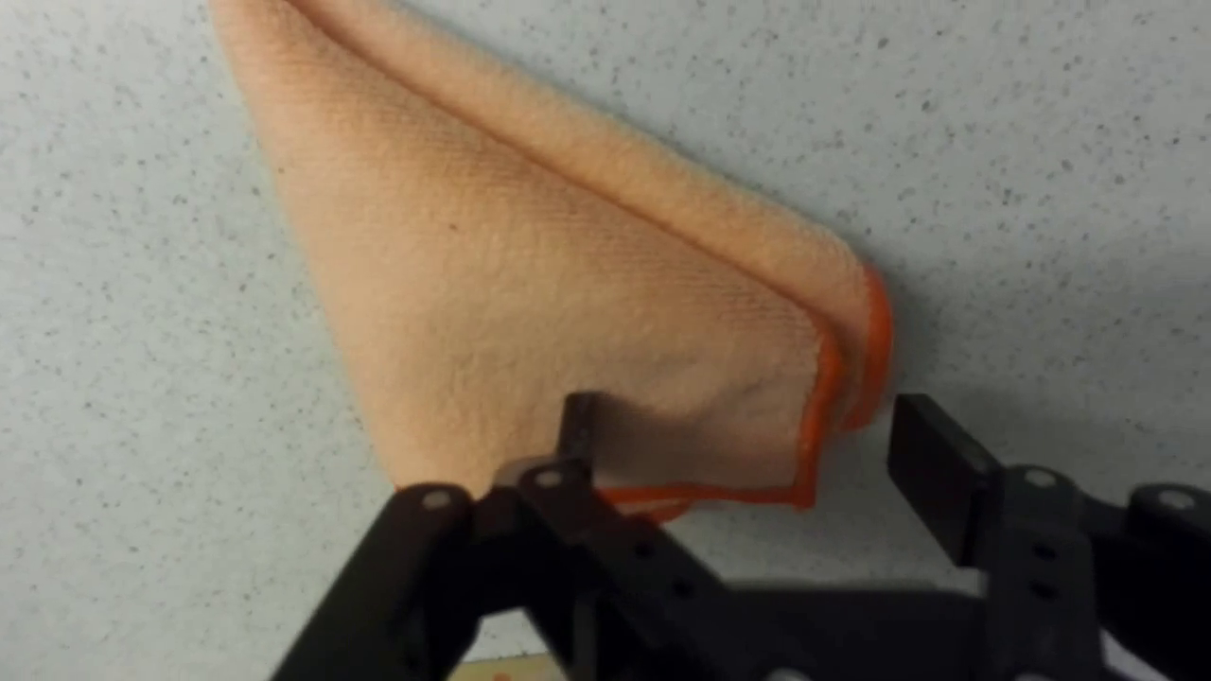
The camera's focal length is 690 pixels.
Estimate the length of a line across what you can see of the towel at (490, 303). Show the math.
True span ~ 10.3 cm
Edge pixels: (396, 484), (593, 110)
Span in pixels = sqrt((593 - 396)**2 + (484 - 110)**2) = 423 px
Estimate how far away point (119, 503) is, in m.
0.229
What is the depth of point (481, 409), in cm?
16.2
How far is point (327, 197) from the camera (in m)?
0.153
